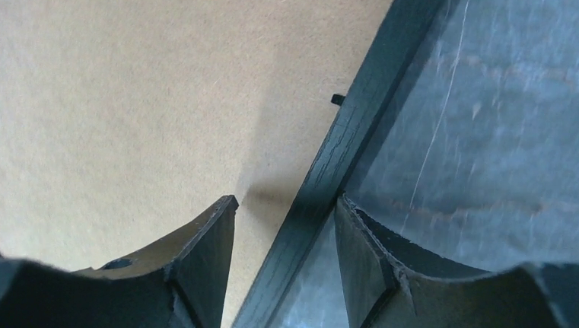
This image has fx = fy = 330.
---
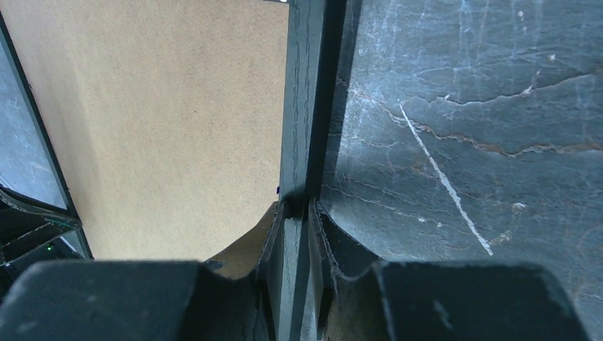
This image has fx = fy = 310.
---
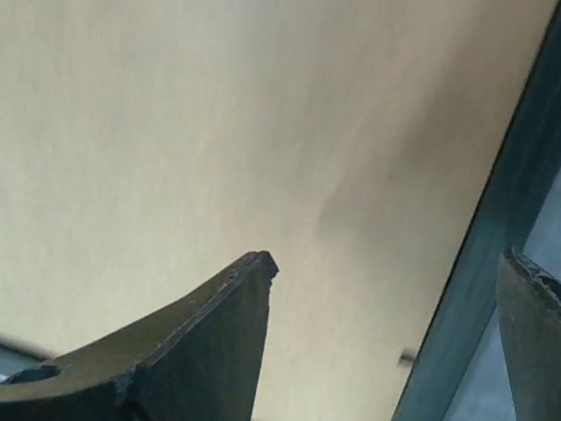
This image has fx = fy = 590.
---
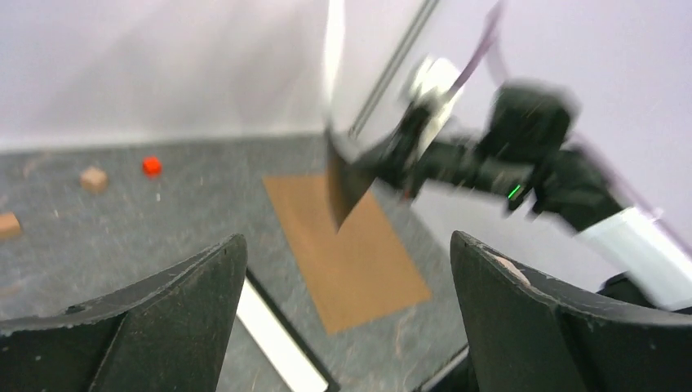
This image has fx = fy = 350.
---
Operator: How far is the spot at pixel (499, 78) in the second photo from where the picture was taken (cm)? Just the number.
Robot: 9.4
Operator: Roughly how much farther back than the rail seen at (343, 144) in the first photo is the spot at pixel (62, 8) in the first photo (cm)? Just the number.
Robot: 4.9
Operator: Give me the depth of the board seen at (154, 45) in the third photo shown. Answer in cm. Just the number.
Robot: 16.8
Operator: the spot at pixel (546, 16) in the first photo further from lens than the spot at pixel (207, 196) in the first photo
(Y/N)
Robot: N
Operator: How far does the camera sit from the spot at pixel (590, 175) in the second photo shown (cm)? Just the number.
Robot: 9.1
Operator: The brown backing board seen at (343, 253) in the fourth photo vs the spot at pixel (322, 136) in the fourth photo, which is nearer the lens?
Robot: brown backing board seen at (343, 253) in the fourth photo
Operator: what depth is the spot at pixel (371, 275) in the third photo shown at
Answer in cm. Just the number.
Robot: 19.0
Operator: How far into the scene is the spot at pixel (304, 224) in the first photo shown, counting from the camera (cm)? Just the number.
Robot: 15.3
